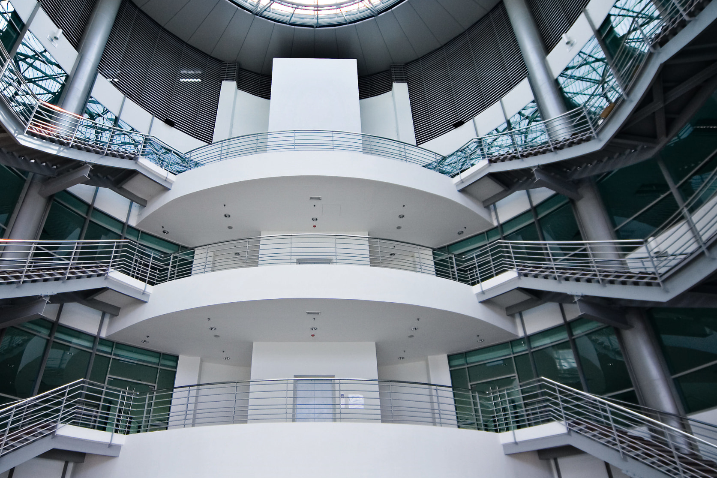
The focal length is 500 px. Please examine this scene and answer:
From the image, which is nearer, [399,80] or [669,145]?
[669,145]

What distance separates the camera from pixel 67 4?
18.7 metres

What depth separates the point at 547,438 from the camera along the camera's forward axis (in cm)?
1181

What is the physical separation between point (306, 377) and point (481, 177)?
870cm

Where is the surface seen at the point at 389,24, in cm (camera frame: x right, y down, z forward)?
(133, -1000, 2491)

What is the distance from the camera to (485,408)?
606 inches

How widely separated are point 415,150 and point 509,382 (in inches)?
423

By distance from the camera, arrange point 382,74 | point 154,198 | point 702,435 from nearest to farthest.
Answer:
point 702,435
point 154,198
point 382,74

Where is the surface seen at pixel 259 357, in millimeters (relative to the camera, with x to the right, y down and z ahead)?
(-3136, 3765, 15306)

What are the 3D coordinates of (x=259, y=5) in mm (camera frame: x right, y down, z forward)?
(-4844, -11043, 24850)

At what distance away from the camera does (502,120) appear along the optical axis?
2011 centimetres

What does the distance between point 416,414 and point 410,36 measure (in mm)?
17705

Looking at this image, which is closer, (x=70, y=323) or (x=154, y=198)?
(x=70, y=323)

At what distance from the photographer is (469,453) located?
39.3 feet

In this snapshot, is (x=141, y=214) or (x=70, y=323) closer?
(x=70, y=323)

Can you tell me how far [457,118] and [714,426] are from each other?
15300 millimetres

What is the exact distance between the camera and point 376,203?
1741 cm

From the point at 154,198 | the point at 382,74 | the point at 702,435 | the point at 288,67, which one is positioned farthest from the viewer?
the point at 382,74

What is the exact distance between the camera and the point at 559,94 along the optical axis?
18263 mm

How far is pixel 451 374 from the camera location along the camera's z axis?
16752 mm

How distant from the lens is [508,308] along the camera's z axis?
1563 cm

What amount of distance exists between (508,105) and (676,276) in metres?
10.7

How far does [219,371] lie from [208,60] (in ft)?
50.0
